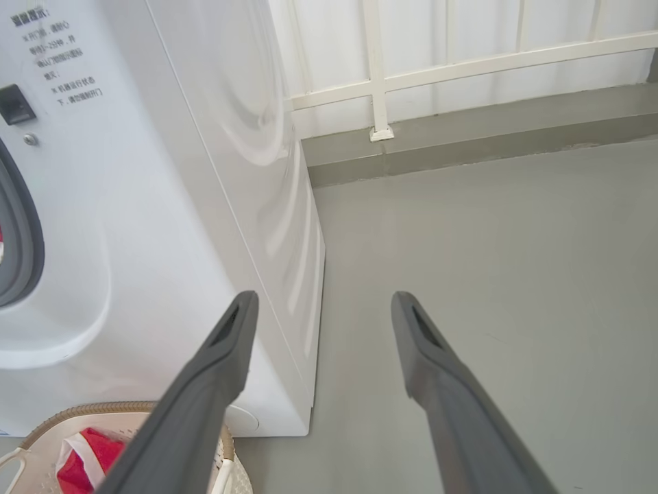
- Distance from camera to the spot at (571, 39) minus distance to the spot at (532, 218): what is it?
- 23.6 cm
- the depth at the spot at (229, 132)?
- 31.4 cm
- Estimate how far from the lens the spot at (129, 166) is.
- 21.6 cm
